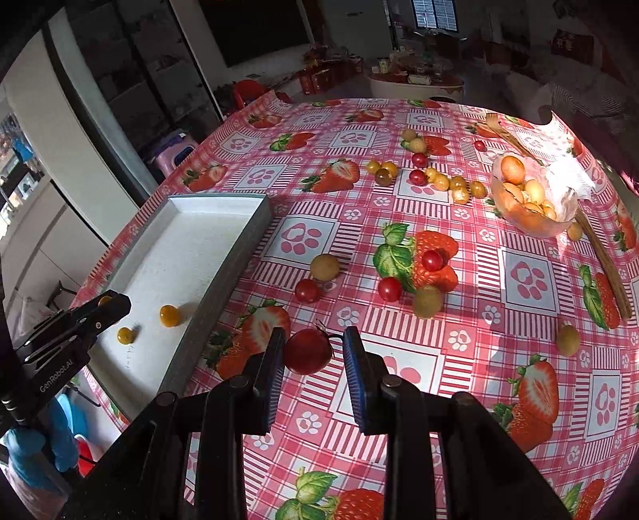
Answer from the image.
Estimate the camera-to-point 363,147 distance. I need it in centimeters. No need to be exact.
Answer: 36
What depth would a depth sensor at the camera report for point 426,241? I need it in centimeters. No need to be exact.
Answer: 23
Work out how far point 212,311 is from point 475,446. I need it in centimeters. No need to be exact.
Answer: 23
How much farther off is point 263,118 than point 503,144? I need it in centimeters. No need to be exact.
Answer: 23
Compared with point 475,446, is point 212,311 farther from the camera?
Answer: yes
